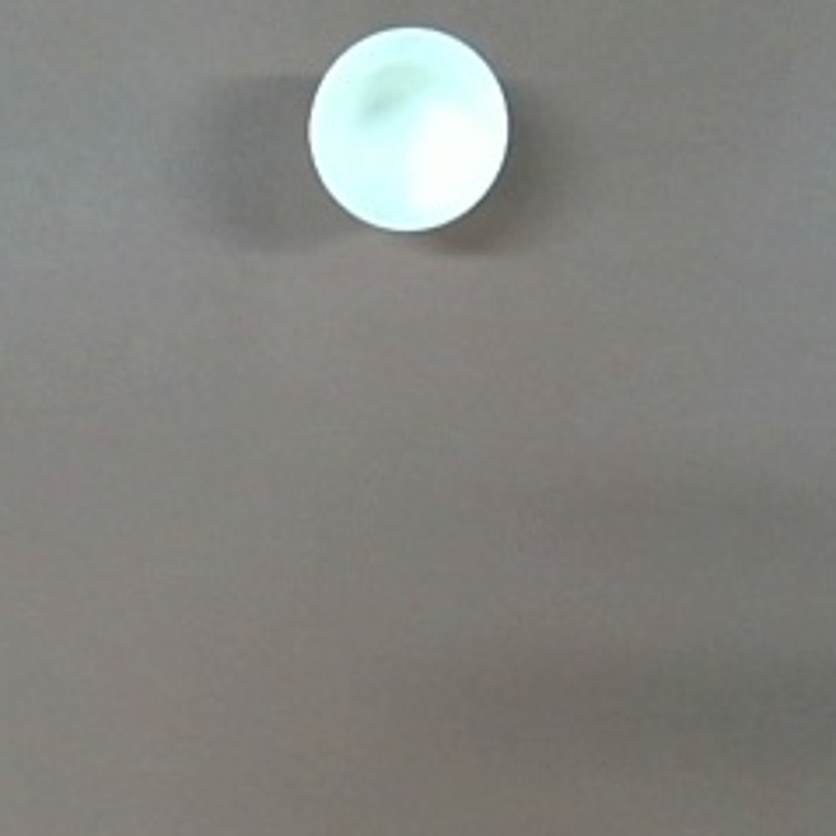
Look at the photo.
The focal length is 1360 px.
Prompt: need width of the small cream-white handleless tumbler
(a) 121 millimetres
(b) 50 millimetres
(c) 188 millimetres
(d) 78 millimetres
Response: (d)

